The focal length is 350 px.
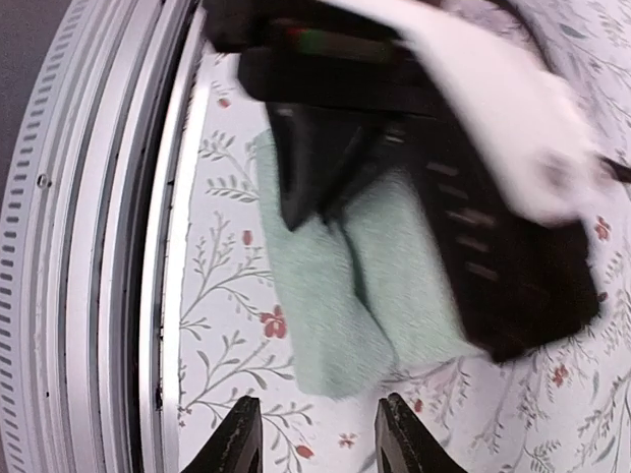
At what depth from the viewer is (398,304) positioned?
16.7 centimetres

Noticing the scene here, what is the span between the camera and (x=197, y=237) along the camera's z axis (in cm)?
19.1

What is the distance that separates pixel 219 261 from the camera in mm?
189

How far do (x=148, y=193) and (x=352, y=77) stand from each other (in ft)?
0.592

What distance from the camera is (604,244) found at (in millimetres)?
184

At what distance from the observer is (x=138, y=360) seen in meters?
0.200

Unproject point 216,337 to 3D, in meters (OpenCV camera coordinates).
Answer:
(-0.055, 0.056, 0.184)

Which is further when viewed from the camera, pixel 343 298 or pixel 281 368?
pixel 281 368

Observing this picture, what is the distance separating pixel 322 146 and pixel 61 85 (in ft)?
0.813

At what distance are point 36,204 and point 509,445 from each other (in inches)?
14.23

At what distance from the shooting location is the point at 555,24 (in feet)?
0.685

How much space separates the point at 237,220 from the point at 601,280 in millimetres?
244

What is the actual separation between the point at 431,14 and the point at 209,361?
7.45 inches

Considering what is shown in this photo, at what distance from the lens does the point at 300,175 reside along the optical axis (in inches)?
4.80

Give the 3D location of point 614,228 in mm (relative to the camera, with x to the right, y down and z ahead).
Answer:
(214, -5, 185)

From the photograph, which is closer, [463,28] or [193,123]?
[463,28]

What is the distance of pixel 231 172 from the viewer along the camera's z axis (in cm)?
19.6

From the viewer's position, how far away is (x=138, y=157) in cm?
20.8

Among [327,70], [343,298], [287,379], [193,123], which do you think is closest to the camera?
[327,70]

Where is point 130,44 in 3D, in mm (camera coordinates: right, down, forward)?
(-142, -148, 213)

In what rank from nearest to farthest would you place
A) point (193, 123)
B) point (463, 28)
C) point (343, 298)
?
point (463, 28), point (343, 298), point (193, 123)

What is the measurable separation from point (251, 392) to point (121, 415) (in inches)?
3.86

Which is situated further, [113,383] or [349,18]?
[113,383]
